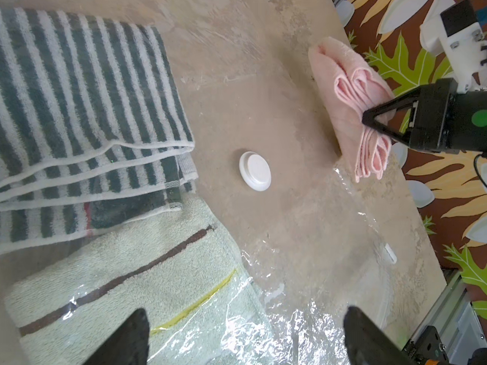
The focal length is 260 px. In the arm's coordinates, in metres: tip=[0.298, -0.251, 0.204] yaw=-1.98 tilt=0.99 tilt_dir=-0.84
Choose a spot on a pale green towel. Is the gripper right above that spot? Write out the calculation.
Pale green towel: pixel (133, 270)
Spot straight below the gripper: (153, 304)
Gap right in the image ≈ -0.019 m
Gap up in the image ≈ 0.026 m
Image right, in the arm's axes = (cos(yaw), sin(yaw)) = (cos(-1.98), sin(-1.98)) = (-0.398, -0.917)
Image up, in the arm's axes = (-sin(yaw), cos(yaw)) = (0.917, -0.398)
Move = gap right · image right + gap up · image up = -0.019 · (-0.398, -0.917) + 0.026 · (0.917, -0.398) = (0.031, 0.007) m
Goal = tip + move = (0.298, -0.251) + (0.031, 0.007) = (0.329, -0.244) m
Length of the move = √(0.031² + 0.007²) = 0.032 m
Lined up (within 0.02 m)? 0.032 ≥ 0.02, so no
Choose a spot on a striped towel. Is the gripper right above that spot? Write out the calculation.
Striped towel: pixel (54, 112)
Spot straight below the gripper: (153, 304)
Gap right in the image ≈ -0.102 m
Gap up in the image ≈ 0.141 m
Image right, in the arm's axes = (cos(yaw), sin(yaw)) = (cos(-1.98), sin(-1.98)) = (-0.398, -0.917)
Image up, in the arm's axes = (-sin(yaw), cos(yaw)) = (0.917, -0.398)
Move = gap right · image right + gap up · image up = -0.102 · (-0.398, -0.917) + 0.141 · (0.917, -0.398) = (0.170, 0.037) m
Goal = tip + move = (0.298, -0.251) + (0.170, 0.037) = (0.468, -0.214) m
Length of the move = √(0.170² + 0.037²) = 0.174 m
Lined up (within 0.02 m)? 0.174 ≥ 0.02, so no
